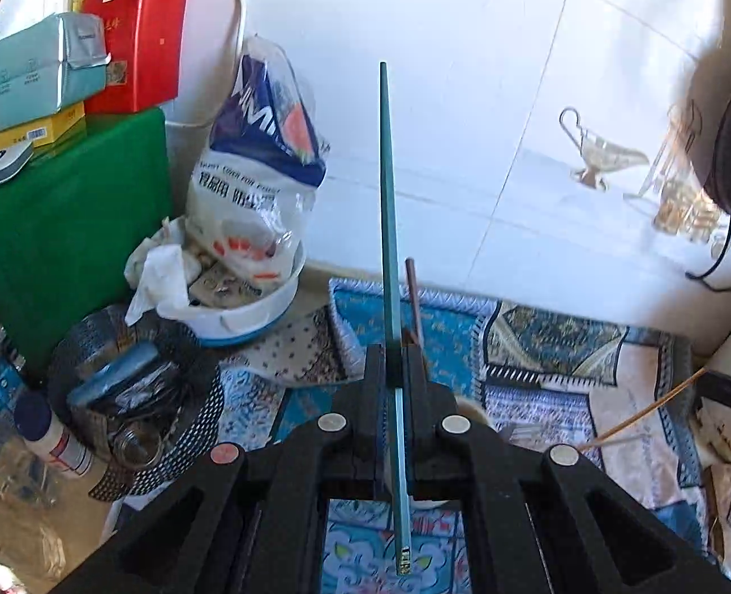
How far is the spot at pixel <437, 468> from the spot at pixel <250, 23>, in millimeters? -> ~431mm
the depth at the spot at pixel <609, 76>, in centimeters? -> ~24.6cm
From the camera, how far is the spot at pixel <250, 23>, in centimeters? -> ~28.7cm
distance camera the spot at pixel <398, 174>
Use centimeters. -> ~38.3cm
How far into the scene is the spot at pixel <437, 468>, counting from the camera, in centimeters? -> ~6.9cm
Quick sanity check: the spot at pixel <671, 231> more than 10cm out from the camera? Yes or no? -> Yes
